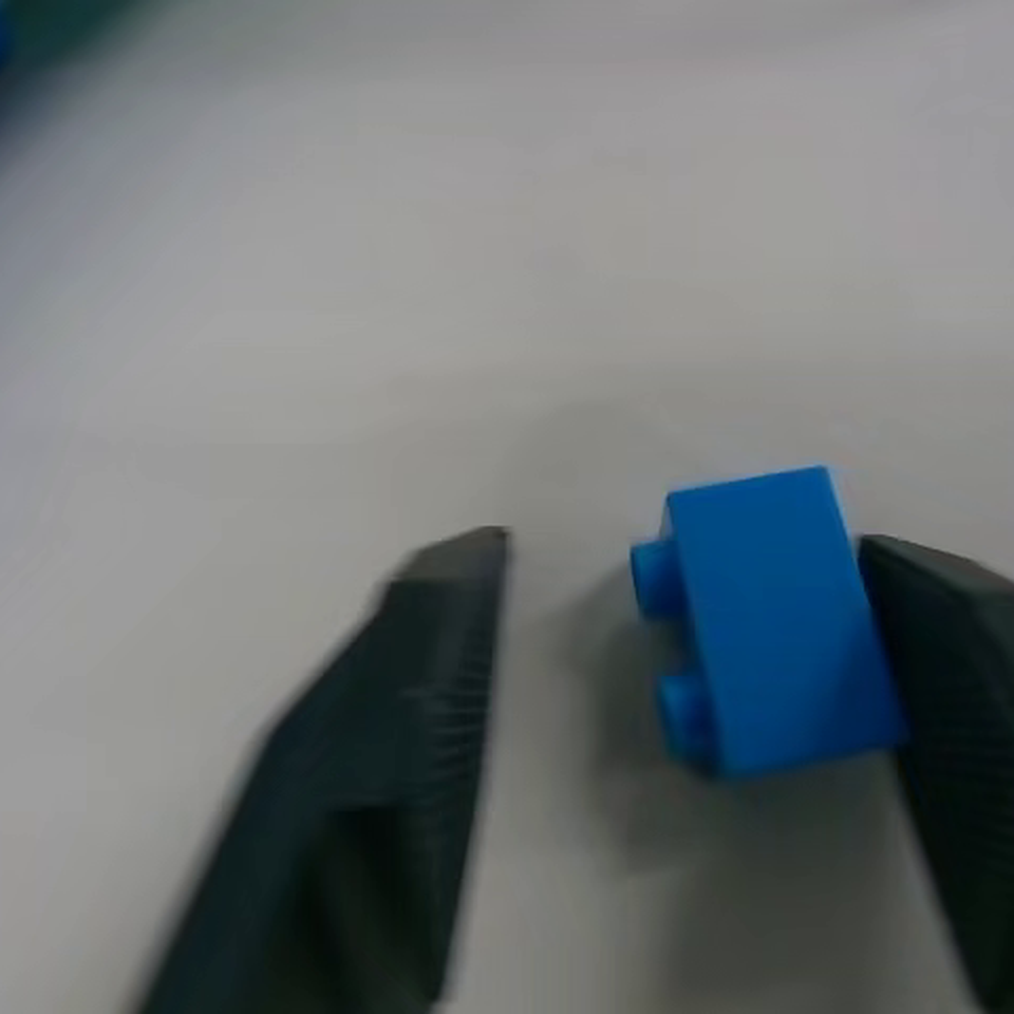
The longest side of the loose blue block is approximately 31 mm.
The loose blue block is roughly 20 mm across.
